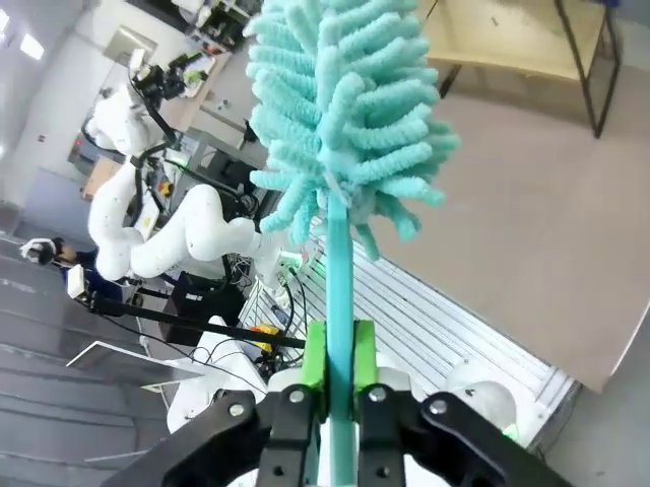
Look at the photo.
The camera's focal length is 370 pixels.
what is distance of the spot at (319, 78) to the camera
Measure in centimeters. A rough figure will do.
The spot at (319, 78) sits about 11cm away.
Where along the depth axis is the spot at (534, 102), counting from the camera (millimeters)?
The depth is 629mm.
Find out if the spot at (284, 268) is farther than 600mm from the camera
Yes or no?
yes
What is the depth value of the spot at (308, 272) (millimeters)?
About 1165mm from the camera.
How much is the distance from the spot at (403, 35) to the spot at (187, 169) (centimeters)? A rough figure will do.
roughly 245cm
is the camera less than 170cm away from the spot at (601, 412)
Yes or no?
yes
